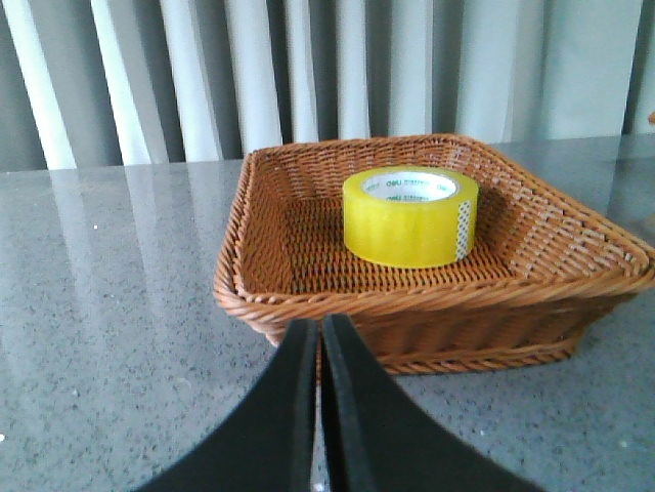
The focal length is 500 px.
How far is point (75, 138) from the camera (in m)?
0.741
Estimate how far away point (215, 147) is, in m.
0.765
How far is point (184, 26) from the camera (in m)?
0.688
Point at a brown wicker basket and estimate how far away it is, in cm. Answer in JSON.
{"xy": [549, 267], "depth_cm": 34.4}
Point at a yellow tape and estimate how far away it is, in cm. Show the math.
Location: (407, 214)
Edges: (344, 216), (475, 216)
Size in the image = 475 - 344 = 131 px
Physical size: about 10.4 cm
Distance = focal length * physical size / size in the image = 500 * 10.4 / 131 = 39.7 cm
